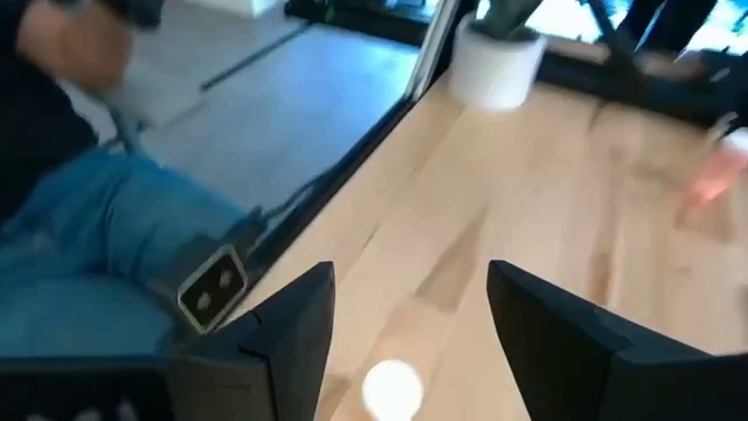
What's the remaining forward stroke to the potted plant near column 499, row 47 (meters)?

0.318

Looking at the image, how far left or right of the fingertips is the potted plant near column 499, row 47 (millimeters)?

107 to the right

